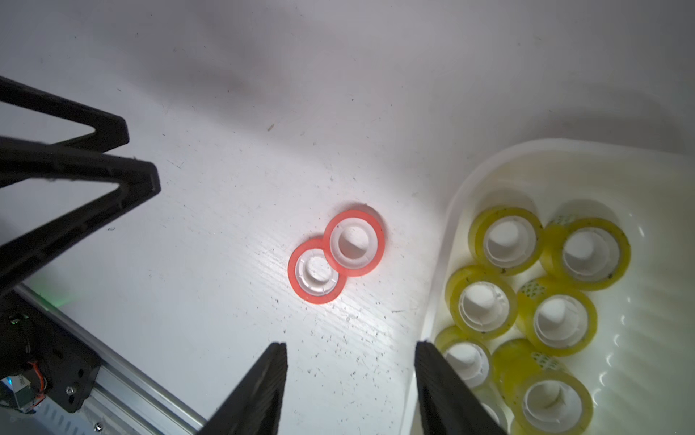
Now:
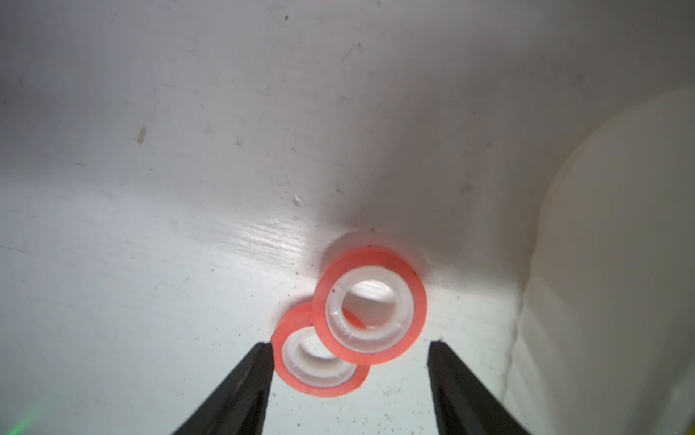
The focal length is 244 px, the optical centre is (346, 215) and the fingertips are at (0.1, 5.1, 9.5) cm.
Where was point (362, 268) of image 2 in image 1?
[354, 219]
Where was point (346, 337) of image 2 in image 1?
[338, 256]
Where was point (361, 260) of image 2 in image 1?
[355, 214]
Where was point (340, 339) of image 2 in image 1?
[334, 256]
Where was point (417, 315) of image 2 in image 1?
[378, 252]
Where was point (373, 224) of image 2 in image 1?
[367, 200]
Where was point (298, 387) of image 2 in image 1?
[297, 291]
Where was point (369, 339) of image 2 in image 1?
[349, 261]
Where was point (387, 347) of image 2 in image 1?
[359, 267]
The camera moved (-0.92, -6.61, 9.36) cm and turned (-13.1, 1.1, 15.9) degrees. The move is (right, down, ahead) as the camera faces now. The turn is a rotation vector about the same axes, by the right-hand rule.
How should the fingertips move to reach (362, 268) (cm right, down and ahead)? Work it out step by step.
In image 1: (354, 219)
Lens distortion: small
With the camera's turn undone = (354, 219) rotated by (13.1, -1.1, -15.9) degrees = (342, 161)
Parallax in y = 161 - 268 = -107 px
Pixels from centre = 161 - 215 = -54 px
Depth = (focal length * move down - pixels from centre * move ahead) / parallax = (244 * (-6.61) - (-54) * 9.36) / (-107) = (-1612.84 - (-505.44)) / (-107) = -1107.4 / (-107) = 10.3 cm
Right of the camera = (x - centre x) * depth / focal length = (362 - 346) * 10.3 / 244 = 0.7 cm
Down from the camera = (y - centre y) * depth / focal length = (268 - 215) * 10.3 / 244 = 2.2 cm
From the fingertips = (right, down, depth) - fingertips = (0.7, 2.2, 10.3) - (0.1, 5.1, 9.5) = (0.6, -2.9, 0.8) cm
Between the fingers? no
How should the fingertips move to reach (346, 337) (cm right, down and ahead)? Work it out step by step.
In image 1: (338, 256)
Lens distortion: small
With the camera's turn undone = (338, 256) rotated by (13.1, -1.1, -15.9) degrees = (337, 202)
Parallax in y = 202 - 337 = -135 px
Pixels from centre = 202 - 215 = -13 px
Depth = (focal length * move down - pixels from centre * move ahead) / parallax = (244 * (-6.61) - (-13) * 9.36) / (-135) = (-1612.84 - (-121.68)) / (-135) = -1491.16 / (-135) = 11.0 cm
Right of the camera: about 0.0 cm
Down from the camera: about 5.1 cm
From the fingertips = (right, down, depth) - fingertips = (0.0, 5.1, 11.0) - (0.1, 5.1, 9.5) = (-0.1, 0.0, 1.5) cm
Between the fingers? maybe
